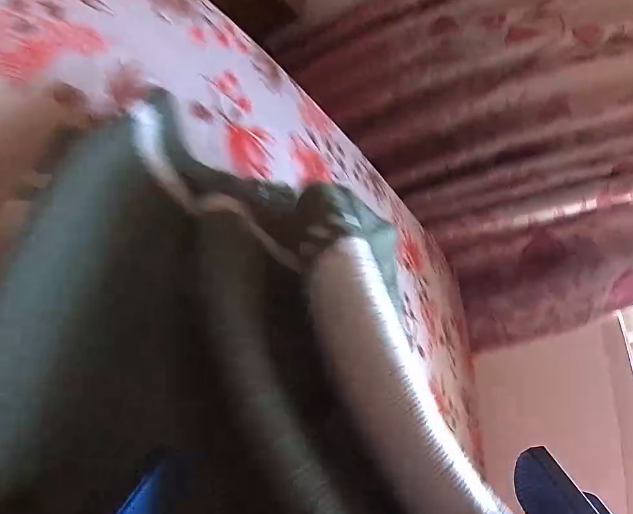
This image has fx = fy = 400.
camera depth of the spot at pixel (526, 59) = 78.0 cm
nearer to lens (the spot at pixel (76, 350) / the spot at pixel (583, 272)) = The spot at pixel (76, 350)
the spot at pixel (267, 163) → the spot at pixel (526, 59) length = 82.8 cm
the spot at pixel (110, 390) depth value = 12.7 cm
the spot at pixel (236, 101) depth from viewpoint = 29.0 cm
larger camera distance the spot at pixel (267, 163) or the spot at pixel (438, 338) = The spot at pixel (438, 338)
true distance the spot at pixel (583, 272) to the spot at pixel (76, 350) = 73.8 cm
